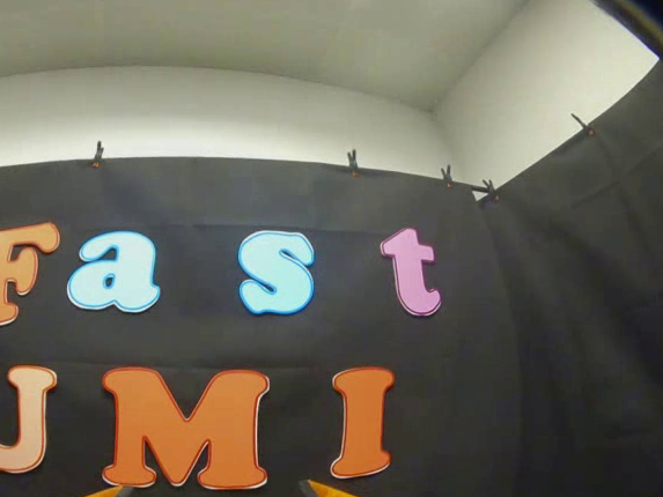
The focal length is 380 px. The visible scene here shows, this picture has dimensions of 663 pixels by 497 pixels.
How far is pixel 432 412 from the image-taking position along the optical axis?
793 mm

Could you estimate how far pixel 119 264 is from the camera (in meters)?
0.668

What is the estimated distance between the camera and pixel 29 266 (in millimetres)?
586

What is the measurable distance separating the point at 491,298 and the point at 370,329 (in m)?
0.435

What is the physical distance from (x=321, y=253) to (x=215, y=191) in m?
0.295

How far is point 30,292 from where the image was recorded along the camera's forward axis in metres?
0.564

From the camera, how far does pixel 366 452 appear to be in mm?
683

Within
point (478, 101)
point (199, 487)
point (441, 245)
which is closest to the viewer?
point (199, 487)

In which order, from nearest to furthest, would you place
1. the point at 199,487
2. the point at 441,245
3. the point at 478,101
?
the point at 199,487 → the point at 441,245 → the point at 478,101

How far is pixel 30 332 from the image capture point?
52.6cm

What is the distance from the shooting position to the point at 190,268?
72.7 centimetres

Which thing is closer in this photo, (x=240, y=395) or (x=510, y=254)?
(x=240, y=395)

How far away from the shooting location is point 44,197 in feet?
2.177

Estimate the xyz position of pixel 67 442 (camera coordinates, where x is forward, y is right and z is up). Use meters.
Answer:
(0.455, -0.460, -0.400)

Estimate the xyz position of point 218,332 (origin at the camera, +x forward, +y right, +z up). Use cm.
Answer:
(68.4, -22.0, -18.7)

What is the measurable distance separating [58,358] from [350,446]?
0.634 metres

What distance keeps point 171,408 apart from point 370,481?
468mm

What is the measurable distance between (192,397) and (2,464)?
436mm

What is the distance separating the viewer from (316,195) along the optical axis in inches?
36.37

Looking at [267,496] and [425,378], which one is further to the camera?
[425,378]

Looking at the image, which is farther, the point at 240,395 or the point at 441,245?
the point at 441,245

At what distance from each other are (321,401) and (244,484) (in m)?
0.248

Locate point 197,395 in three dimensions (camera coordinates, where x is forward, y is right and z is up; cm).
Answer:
(60.2, -23.9, -31.2)
